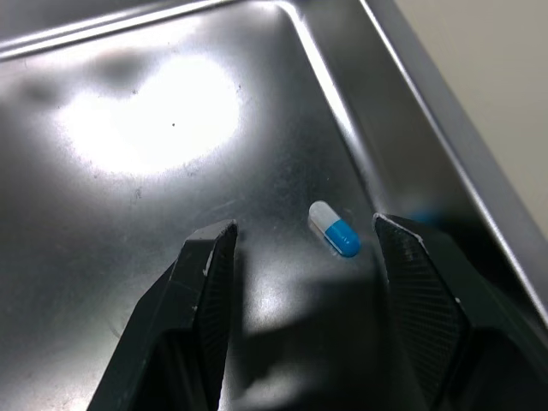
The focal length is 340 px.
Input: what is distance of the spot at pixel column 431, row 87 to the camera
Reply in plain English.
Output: I'd say 10.2 cm.
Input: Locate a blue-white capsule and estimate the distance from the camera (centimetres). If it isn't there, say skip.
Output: column 335, row 229, 10.4 cm
